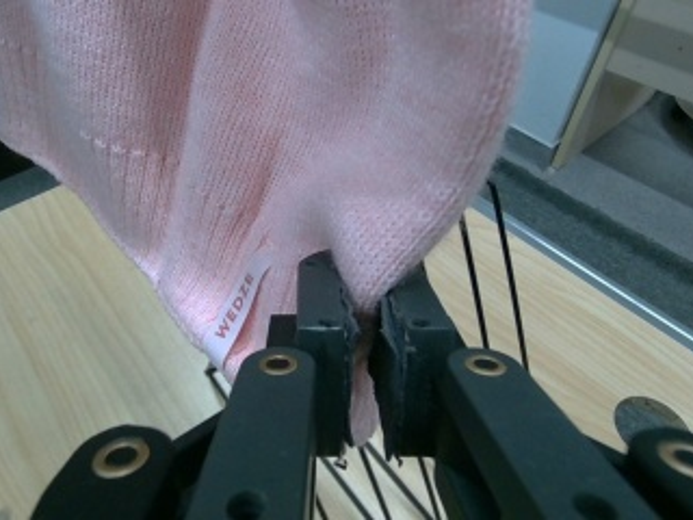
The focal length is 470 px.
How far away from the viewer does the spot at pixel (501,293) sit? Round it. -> about 17 inches
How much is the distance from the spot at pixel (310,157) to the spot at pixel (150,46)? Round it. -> about 2 inches
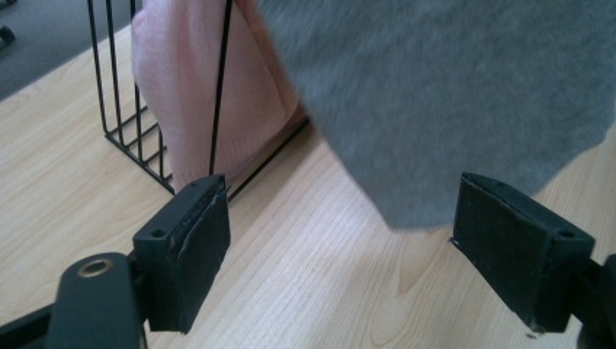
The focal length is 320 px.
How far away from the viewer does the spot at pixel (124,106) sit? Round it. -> about 14 inches
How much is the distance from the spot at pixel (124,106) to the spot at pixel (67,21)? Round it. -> about 61 inches
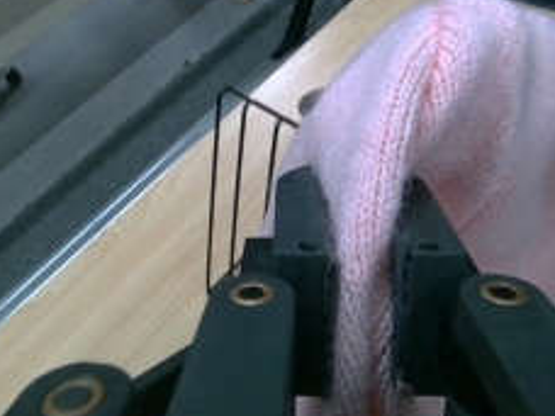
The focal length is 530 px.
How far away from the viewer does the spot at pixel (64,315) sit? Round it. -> about 20 inches
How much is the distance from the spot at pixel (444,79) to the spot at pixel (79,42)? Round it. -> about 78 inches
